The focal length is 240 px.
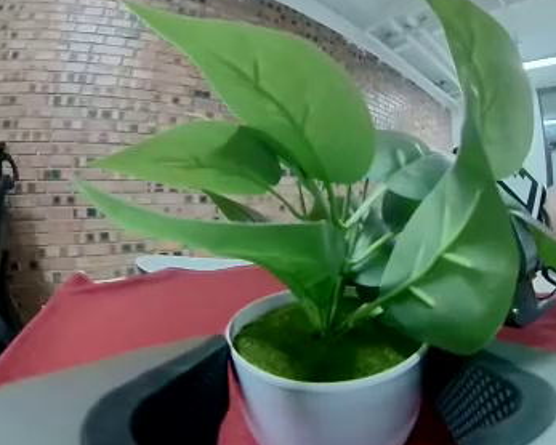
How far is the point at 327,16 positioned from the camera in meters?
1.855

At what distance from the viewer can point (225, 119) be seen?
1483 millimetres

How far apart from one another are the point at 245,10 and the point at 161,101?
3.229 feet

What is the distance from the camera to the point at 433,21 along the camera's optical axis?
1.882 meters

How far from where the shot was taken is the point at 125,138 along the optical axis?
1227 millimetres

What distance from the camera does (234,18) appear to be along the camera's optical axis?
1.449 meters

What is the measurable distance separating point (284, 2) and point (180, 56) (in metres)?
1.083

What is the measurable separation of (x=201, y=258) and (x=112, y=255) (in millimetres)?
482

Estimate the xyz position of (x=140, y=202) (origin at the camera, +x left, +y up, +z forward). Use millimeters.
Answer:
(754, 103, 1290)

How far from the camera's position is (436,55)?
7.308 feet

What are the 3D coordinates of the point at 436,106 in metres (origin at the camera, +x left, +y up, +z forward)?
(-2.439, 1.870, 3.061)

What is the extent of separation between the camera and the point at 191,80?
1366 millimetres

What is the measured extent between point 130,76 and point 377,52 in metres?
2.444

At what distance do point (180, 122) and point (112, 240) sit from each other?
74.9 cm

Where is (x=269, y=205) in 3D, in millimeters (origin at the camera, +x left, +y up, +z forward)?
(57, 116, 1681)

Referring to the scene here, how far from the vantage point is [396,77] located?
246.3cm

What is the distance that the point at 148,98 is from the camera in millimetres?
1260
